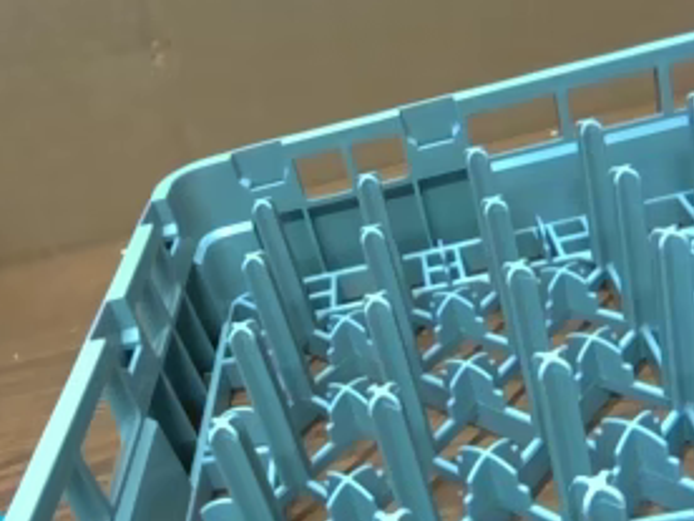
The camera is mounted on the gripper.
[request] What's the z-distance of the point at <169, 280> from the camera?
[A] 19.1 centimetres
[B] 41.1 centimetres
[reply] [B]
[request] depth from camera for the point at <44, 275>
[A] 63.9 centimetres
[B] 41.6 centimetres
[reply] [A]
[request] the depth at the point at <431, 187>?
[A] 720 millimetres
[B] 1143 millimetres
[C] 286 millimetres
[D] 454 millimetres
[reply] [D]
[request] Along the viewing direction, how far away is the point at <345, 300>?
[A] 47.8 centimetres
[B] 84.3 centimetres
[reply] [A]
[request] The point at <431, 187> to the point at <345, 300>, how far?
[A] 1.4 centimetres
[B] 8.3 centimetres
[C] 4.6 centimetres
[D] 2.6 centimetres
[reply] [B]
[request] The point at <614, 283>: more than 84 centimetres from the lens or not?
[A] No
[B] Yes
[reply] [A]
